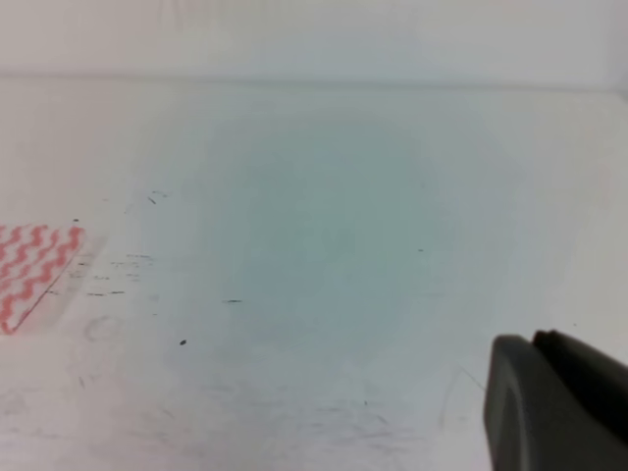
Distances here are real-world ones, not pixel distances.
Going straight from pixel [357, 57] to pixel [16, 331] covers 43.0 cm.
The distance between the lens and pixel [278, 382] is 31.0 cm.
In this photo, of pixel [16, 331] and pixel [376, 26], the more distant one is pixel [376, 26].
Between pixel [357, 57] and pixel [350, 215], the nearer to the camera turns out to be pixel [350, 215].
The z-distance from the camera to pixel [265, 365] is 32.0 cm.
